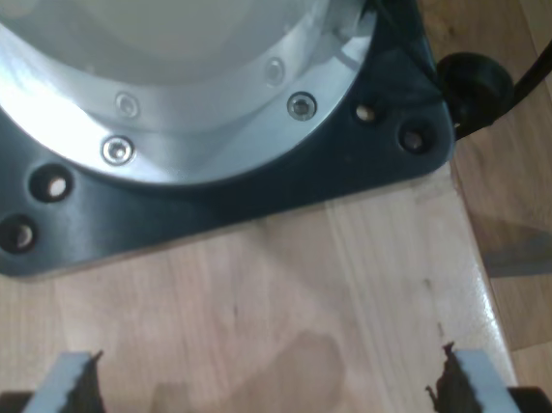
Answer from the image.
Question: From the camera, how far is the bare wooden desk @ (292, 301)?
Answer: Looks like 0.180 meters.

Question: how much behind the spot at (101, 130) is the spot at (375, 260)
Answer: 0.038 meters farther.

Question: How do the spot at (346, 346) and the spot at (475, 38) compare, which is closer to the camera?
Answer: The nearer one is the spot at (346, 346).

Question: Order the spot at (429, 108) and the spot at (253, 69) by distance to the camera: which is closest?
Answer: The spot at (253, 69) is nearer.

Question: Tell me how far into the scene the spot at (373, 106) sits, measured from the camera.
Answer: That's 0.169 meters.

